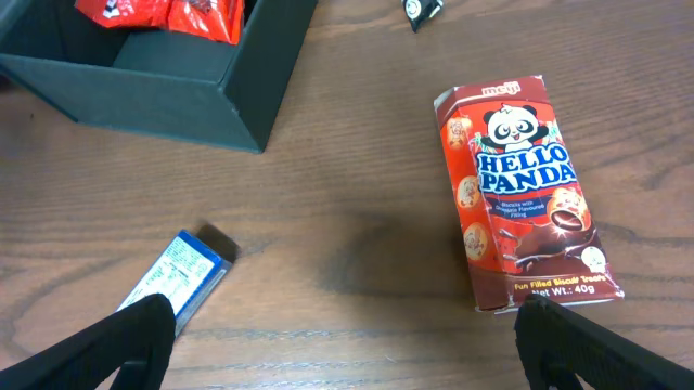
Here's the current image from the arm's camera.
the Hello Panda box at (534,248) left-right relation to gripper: Right.
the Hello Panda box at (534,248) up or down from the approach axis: Down.
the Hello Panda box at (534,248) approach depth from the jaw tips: 88 millimeters.
